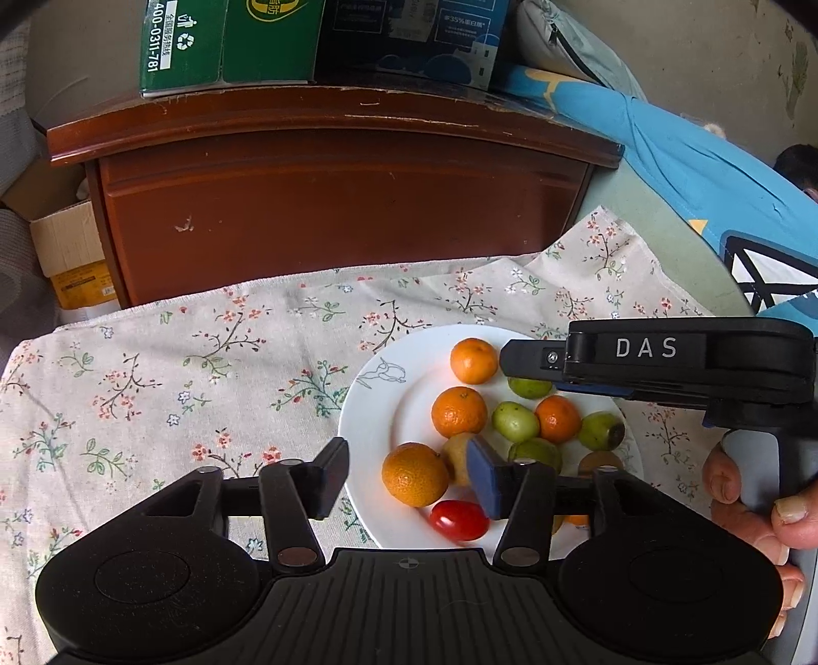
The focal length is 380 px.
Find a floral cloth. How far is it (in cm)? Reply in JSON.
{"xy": [236, 379], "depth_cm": 23.1}
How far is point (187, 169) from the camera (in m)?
0.202
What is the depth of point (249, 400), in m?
0.224
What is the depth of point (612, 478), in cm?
8.5
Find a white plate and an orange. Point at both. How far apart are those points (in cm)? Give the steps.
White plate: pixel (387, 405), depth: about 22.9 cm
Orange: pixel (458, 409), depth: about 21.4 cm
Difference across the image: about 4.1 cm
Depth difference = 22.9 - 21.4 = 1.5 cm
Straight-line distance = sqrt(difference across the image^2 + depth difference^2) = sqrt(4.1^2 + 1.5^2) = 4.4 cm
